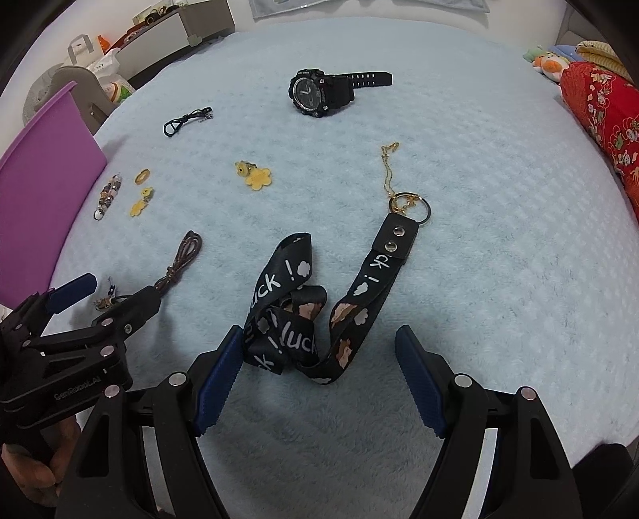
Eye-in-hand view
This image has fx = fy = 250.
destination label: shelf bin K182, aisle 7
### distance from the floppy lanyard at [320, 304] to the surface at [139, 357] (mm)?
132mm

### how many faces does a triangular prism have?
a triangular prism has five faces.

### Could you tell me how far apart the surface at [393, 99] and the surface at [399, 442] really are (mm)?
303mm

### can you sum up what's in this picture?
a black lanyard, a watch and several small pieces of jewellery are spread out on a pale blue quilted surface, with dark grippers reaching in from the bottom.

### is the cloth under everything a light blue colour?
yes, it's a pale blue.

### Does the floppy lanyard at [320, 304] lie beyond 50mm of the camera? Write 1 for yes and 0 for no.
1

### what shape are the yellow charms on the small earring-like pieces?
they're shaped like little flowers.

### Estimate the distance that separates the surface at [439, 201] and the surface at [382, 290]. (Unit: mm)
83mm

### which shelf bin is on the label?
bin K182

